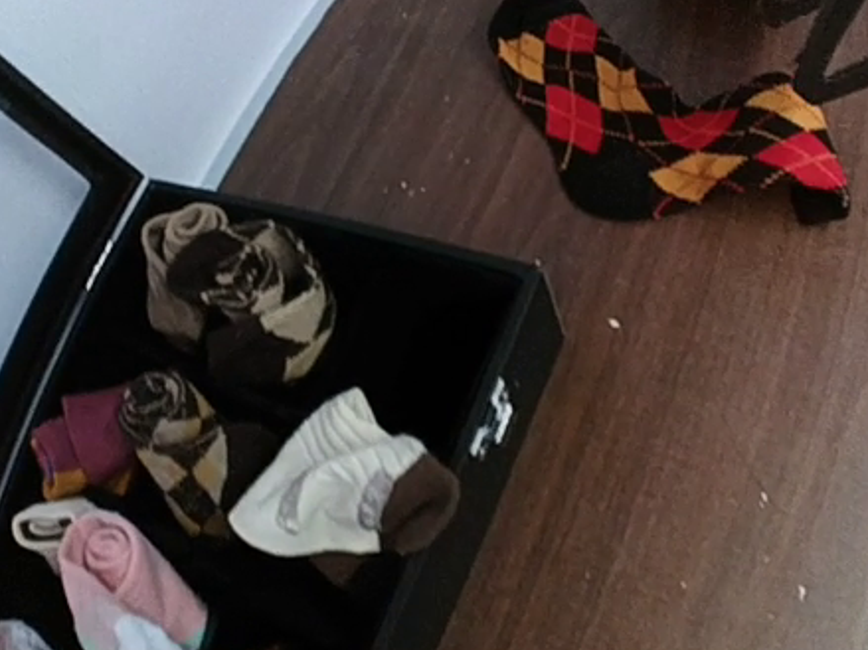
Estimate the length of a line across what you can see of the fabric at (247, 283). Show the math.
Real span ≈ 8.2 cm
Edge pixels: (221, 229), (293, 381)
Span in the image = √((293 − 221)² + (381 − 229)²) = 168 px
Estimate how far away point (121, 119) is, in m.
0.36
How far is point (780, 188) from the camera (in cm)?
32.7
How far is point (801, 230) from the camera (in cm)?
31.8
